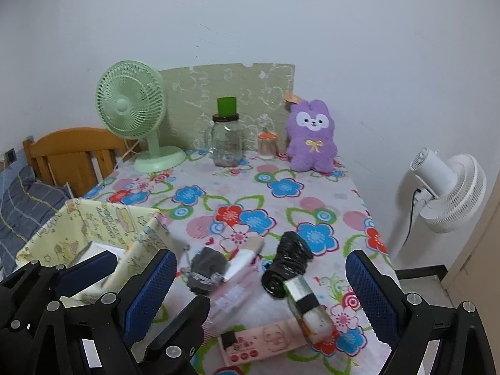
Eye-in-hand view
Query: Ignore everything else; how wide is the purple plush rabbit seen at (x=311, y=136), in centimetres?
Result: Around 12.0 cm, I'd say.
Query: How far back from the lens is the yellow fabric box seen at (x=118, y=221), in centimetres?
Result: Maybe 27.8 cm.
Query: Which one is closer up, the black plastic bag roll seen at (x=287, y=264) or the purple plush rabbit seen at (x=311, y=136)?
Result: The black plastic bag roll is in front.
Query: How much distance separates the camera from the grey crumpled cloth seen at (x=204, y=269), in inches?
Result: Roughly 10.0 in.
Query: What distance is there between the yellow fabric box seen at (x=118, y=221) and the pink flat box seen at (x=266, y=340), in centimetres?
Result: Best guess: 25.8 cm.
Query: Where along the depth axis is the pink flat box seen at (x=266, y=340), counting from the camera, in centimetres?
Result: Approximately 20.5 cm.
